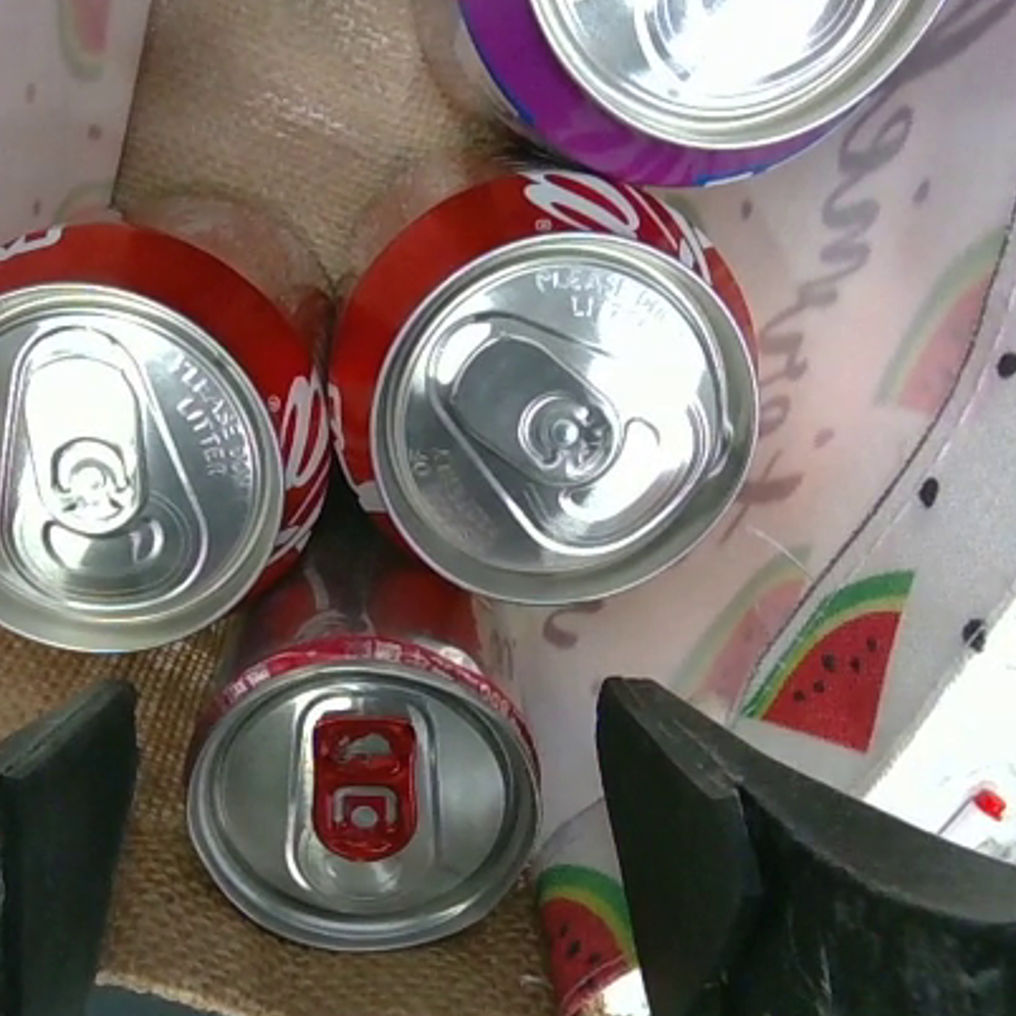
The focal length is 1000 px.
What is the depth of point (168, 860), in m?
0.148
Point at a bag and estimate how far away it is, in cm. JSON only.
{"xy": [956, 271], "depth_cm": 12.9}
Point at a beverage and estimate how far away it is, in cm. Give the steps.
Location: (367, 772)
Opposite edges: (228, 666), (521, 868)
Size in the image = sqrt((521 - 228)**2 + (868 - 666)**2) = 356 px
Real size ~ 5.2 cm
Depth = focal length * real size / size in the image = 1000 * 5.2 / 356 = 14.6 cm
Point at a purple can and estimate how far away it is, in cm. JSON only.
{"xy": [658, 74], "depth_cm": 11.8}
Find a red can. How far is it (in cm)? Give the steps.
Location: (547, 380)
Opposite edges: (499, 598), (591, 176)
Size in the image = sqrt((591 - 499)**2 + (598 - 176)**2) = 432 px
Real size ~ 6.0 cm
Depth = focal length * real size / size in the image = 1000 * 6.0 / 432 = 13.9 cm
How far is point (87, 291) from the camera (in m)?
0.128
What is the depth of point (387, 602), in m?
0.152
